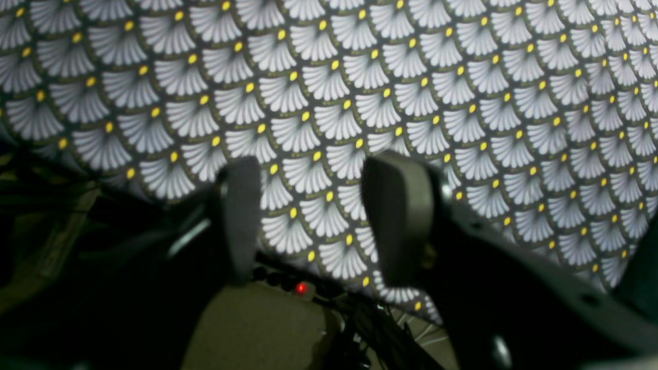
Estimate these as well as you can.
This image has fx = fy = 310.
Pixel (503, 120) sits 9 in from the camera.
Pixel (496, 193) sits 9 in from the camera.
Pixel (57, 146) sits 7 in from the camera.
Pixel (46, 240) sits 30 in from the camera.
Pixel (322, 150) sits 8 in from the camera.
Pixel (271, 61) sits 8 in from the camera.
